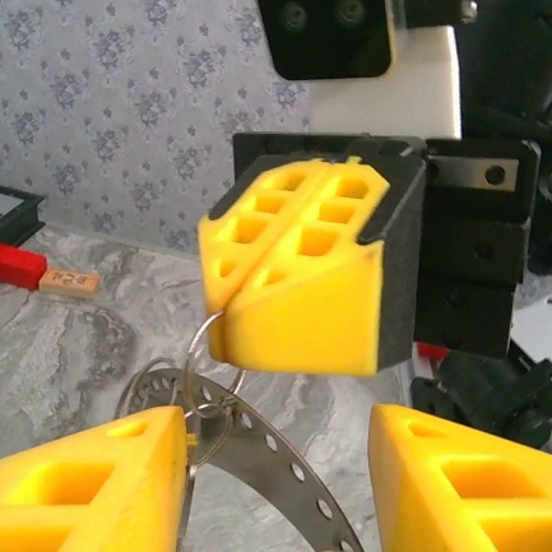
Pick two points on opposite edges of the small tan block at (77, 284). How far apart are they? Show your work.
Real size ~ 6.3 cm
Edges: (41, 279), (98, 287)
Apparent size = sqrt((98 - 41)**2 + (287 - 279)**2) = 58 px
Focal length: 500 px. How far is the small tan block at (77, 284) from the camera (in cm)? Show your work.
Distance = focal length * real size / apparent size = 500 * 6.3 / 58 = 54.3 cm
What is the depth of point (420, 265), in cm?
16.5
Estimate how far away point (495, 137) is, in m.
0.210
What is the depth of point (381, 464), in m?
0.083
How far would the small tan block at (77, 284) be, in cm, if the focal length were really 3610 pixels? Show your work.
Distance = focal length * real size / apparent size = 3610 * 6.3 / 58 = 392.1 cm
